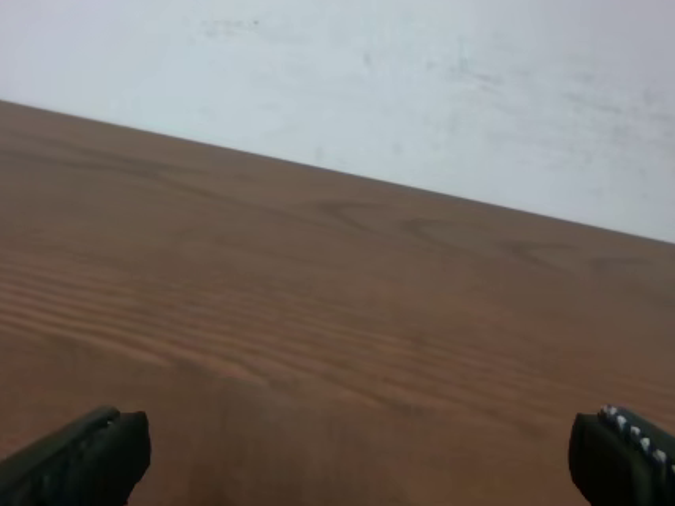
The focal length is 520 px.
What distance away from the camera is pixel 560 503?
0.918 ft

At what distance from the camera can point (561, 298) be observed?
1.525ft

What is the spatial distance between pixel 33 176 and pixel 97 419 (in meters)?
0.472

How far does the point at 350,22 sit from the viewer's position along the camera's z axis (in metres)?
0.537

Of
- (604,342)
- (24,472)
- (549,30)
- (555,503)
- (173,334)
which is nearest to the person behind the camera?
(24,472)

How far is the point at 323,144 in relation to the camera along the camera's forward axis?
60.6 centimetres

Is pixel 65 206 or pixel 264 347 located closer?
pixel 264 347

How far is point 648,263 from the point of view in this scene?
0.560 m

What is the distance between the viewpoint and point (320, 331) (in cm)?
36.9

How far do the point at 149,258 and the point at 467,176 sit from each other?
1.225 ft

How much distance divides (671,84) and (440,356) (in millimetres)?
418

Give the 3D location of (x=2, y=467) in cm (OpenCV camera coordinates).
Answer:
(-4.5, 2.9, 7.1)

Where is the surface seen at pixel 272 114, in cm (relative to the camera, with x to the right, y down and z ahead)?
(-7.4, -15.9, 59.5)

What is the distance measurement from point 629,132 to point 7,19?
70.0cm

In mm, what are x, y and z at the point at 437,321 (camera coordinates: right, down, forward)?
(79, 54, 402)

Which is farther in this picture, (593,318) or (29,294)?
(593,318)

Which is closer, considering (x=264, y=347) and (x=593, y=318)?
(x=264, y=347)

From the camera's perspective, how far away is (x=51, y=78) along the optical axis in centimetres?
60.1

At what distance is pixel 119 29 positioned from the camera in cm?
56.6

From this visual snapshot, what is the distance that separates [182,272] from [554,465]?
290mm

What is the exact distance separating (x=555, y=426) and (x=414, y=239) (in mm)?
230

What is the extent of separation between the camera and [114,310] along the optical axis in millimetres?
352

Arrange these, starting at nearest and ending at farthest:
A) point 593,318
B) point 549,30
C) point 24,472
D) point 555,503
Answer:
1. point 24,472
2. point 555,503
3. point 593,318
4. point 549,30
